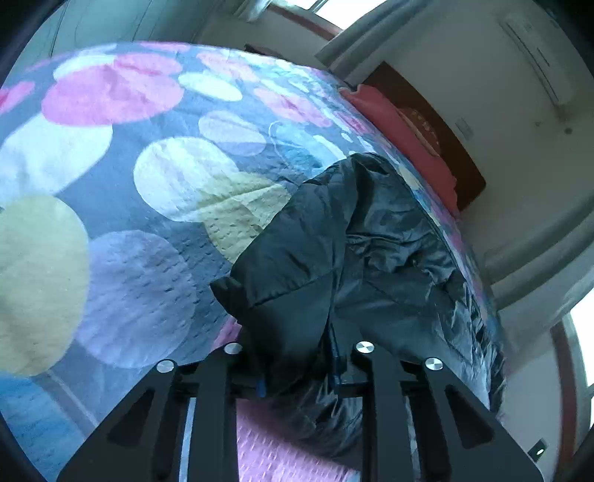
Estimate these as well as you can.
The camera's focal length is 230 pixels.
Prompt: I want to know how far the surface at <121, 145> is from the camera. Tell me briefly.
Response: Estimated at 12.0 centimetres.

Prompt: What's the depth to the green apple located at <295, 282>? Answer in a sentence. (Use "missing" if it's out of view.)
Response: missing

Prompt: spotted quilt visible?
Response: Yep

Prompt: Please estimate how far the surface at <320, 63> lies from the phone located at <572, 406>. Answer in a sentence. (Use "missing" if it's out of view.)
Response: missing

